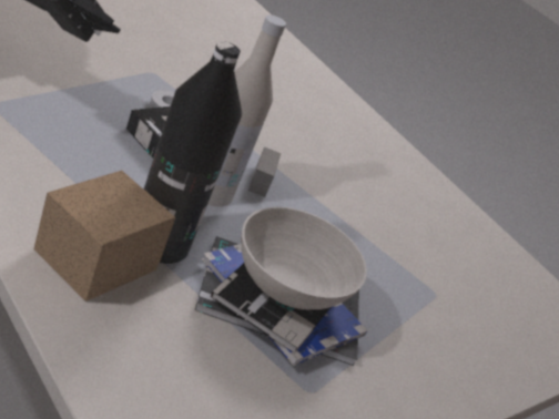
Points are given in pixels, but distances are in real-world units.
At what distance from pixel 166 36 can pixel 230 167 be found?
0.565 m

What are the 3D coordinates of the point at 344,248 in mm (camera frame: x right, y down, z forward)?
(90, 55, 1111)

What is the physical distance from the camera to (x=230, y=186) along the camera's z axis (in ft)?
3.979

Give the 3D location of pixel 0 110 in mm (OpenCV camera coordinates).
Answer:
(-432, -154, 1225)

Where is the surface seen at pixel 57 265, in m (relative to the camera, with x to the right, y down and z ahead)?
(-0.278, 0.070, 0.988)

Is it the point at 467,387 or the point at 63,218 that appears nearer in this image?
the point at 63,218

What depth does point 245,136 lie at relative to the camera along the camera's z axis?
3.798 ft

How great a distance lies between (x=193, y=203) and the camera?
1027 millimetres

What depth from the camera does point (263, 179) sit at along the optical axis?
1.279 meters

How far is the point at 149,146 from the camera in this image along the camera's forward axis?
127.0 cm

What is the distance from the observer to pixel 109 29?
106.6 centimetres

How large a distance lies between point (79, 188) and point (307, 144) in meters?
0.595

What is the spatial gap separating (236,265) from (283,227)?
0.284ft

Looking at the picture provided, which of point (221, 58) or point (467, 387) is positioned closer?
point (221, 58)

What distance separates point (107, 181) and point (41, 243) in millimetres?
114

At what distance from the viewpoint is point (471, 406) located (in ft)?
3.535

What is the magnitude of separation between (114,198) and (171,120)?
0.405 ft

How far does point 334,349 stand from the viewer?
104.7 centimetres

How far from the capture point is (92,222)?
0.946 m

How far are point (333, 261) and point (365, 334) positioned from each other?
0.362 ft
